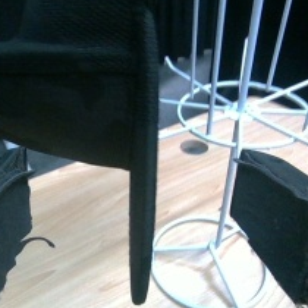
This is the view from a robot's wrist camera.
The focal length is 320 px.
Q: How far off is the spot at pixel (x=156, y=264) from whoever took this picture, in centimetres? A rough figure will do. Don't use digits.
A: Thirty-eight centimetres
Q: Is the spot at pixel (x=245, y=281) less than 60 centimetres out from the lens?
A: Yes
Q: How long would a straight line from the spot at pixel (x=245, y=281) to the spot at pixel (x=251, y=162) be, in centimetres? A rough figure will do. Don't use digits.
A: Thirty-one centimetres
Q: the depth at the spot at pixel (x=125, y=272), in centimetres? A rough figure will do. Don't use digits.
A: Thirty-seven centimetres
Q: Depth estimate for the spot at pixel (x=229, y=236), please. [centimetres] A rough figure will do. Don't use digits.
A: Forty-two centimetres
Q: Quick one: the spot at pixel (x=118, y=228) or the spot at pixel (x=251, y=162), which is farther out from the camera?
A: The spot at pixel (x=118, y=228)
